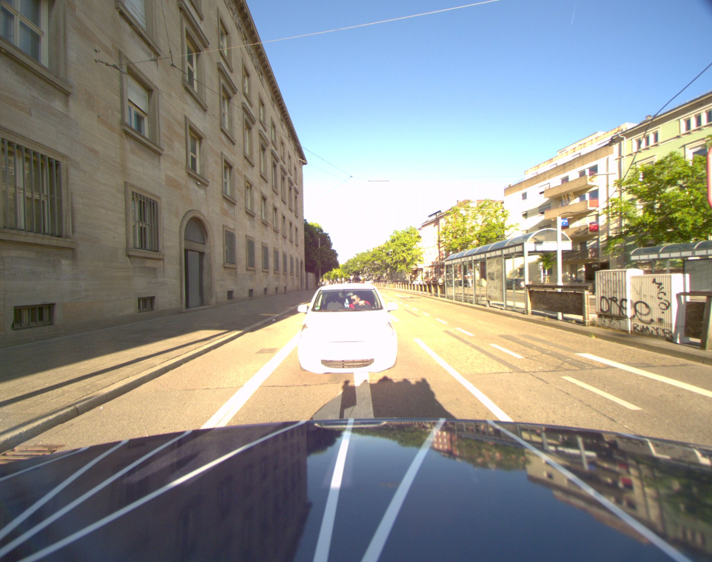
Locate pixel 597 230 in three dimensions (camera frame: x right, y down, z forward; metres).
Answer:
(26.78, -5.55, 30.55)

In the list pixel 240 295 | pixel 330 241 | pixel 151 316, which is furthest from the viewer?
pixel 330 241

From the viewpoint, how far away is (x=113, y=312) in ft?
27.0

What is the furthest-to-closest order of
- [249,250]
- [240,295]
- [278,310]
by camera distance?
[249,250]
[240,295]
[278,310]

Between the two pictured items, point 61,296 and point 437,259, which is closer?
point 61,296

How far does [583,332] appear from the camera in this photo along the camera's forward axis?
6.99 meters

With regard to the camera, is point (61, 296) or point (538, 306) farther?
point (538, 306)

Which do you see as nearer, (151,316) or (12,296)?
(12,296)

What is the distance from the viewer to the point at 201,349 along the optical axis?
6529 mm

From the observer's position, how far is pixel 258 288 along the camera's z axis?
2098cm

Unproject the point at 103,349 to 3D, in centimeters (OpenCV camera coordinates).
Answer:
(-601, 162, 630)

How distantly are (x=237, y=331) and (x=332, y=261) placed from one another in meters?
52.6

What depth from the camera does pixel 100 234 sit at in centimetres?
788

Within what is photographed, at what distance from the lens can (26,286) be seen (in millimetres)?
6017

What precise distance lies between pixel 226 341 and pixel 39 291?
14.1 feet

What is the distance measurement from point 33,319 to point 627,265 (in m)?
41.8

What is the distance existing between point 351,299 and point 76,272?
7.62 metres

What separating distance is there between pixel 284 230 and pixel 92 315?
23.5 m

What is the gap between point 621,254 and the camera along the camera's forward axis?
2404cm

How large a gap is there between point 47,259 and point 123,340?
2576mm

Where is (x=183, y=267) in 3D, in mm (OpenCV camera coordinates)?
(-7625, -563, 11762)

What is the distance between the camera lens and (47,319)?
6.53m

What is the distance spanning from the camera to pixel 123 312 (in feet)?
28.2
